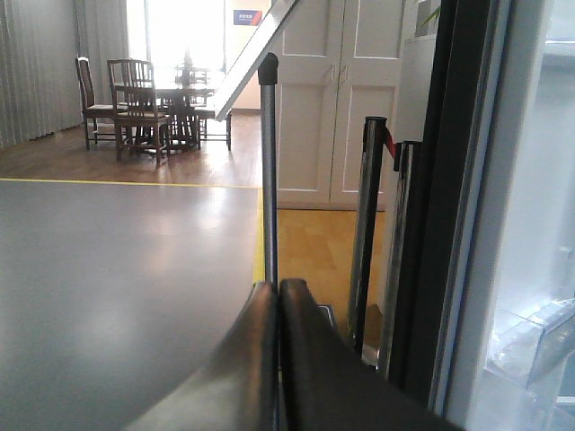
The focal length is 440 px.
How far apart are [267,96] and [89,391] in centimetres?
123.4

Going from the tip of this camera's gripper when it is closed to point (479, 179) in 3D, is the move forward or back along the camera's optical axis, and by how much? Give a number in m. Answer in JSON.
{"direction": "forward", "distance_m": 0.364}

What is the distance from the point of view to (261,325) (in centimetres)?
9.1

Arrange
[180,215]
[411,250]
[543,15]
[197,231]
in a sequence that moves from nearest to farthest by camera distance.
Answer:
1. [543,15]
2. [411,250]
3. [197,231]
4. [180,215]

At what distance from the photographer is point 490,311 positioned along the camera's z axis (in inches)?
19.88

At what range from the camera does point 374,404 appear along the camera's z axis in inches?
2.51

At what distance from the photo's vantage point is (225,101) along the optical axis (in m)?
0.625

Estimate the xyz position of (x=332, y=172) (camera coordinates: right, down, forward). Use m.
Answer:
(0.418, -0.175, 3.346)

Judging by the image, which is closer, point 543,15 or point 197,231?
point 543,15

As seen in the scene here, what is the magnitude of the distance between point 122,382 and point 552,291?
133.3 centimetres

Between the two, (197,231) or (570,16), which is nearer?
(570,16)

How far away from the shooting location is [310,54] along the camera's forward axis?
3.099 metres

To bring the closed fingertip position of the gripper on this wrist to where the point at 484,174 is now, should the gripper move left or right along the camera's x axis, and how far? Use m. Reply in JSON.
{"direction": "right", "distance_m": 0.223}

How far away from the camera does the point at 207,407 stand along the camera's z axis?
0.064 meters

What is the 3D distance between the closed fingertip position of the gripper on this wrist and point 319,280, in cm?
221.8

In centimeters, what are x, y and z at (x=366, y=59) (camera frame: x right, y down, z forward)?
(61.5, -94.6, 309.3)

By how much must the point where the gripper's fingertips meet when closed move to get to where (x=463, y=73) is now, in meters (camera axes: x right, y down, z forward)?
(0.194, -0.159, 0.347)

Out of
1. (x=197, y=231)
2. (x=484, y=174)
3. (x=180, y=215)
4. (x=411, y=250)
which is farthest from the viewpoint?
(x=180, y=215)

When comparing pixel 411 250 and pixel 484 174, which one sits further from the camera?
pixel 411 250

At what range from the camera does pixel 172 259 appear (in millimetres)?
2442

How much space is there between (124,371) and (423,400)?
1.268 m

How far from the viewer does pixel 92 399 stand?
1.420 m

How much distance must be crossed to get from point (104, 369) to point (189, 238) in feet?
4.054

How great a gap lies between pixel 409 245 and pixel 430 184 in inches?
3.42

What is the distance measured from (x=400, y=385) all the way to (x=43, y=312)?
5.795 ft

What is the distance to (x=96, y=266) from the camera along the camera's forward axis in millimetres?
2347

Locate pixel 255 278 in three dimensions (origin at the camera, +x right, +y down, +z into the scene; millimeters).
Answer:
(-109, 416, 2232)
